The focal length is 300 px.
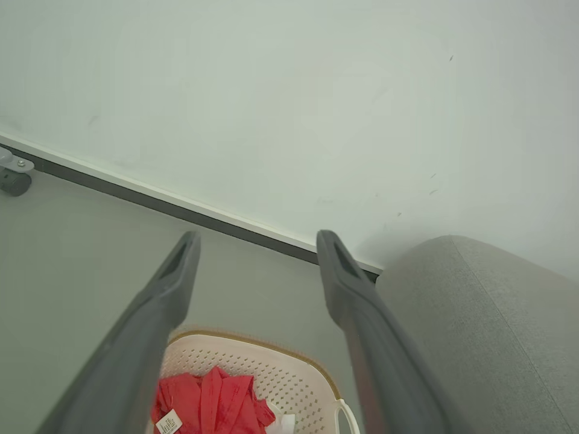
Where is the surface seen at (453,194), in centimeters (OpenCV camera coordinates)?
(40.6, -5.4, 76.3)

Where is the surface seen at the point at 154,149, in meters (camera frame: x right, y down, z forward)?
(-0.302, -0.153, 0.631)

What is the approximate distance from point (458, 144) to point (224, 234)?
1.960 feet

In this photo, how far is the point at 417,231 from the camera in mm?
828

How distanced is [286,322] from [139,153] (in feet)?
1.71

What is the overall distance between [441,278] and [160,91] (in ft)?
2.22

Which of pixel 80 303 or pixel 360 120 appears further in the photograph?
pixel 360 120

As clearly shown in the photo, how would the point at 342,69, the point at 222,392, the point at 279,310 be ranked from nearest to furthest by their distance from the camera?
the point at 222,392 < the point at 342,69 < the point at 279,310

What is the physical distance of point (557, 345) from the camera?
1.542 feet

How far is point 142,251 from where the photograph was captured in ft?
2.04

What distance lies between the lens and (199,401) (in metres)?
0.41

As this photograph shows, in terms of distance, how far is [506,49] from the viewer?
57.4 centimetres

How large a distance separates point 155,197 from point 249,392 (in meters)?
0.49

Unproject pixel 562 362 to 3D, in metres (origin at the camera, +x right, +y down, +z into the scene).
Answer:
(0.411, 0.219, 0.446)

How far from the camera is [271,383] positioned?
0.49 metres

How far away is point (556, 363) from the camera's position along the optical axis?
0.44 m

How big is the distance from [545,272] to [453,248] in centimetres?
23.9

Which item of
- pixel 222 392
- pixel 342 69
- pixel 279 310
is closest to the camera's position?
pixel 222 392

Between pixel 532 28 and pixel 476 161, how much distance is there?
26.5 centimetres

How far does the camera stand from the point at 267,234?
0.78 m

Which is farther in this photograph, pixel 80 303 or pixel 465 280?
pixel 465 280

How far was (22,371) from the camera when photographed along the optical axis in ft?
1.20
